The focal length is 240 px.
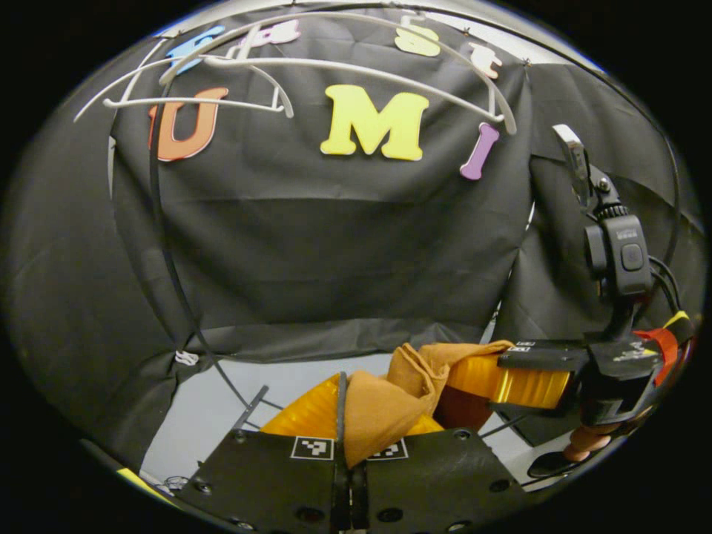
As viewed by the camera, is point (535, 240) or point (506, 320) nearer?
point (535, 240)

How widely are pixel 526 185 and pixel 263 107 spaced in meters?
0.899

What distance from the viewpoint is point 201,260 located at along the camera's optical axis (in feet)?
2.026

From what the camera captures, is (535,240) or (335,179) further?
(535,240)

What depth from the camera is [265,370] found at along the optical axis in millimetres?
857

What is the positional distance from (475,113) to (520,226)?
50.8cm

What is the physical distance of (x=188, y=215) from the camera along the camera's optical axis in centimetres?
53.5

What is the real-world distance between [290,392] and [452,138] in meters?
1.180

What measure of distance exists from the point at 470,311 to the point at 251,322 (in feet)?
3.196

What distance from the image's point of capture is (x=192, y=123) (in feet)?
1.318

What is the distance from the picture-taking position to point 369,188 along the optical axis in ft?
2.022

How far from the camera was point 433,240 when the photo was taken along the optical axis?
2.476ft

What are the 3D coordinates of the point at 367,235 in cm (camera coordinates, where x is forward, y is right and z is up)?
(68.9, 3.4, 10.6)

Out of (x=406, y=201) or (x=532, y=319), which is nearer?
(x=406, y=201)

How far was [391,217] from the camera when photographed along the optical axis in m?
0.673

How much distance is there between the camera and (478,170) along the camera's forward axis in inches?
24.98

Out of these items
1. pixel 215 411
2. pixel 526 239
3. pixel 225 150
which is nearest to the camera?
pixel 225 150

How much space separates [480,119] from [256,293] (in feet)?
3.237

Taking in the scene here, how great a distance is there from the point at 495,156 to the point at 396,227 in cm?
46.4

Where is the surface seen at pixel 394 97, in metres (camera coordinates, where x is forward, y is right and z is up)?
(0.473, 0.106, 0.529)

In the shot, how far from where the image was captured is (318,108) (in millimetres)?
472

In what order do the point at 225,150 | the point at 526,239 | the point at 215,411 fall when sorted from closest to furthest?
the point at 225,150 → the point at 215,411 → the point at 526,239

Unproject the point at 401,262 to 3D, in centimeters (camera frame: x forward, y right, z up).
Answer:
(77.7, 15.4, 1.8)
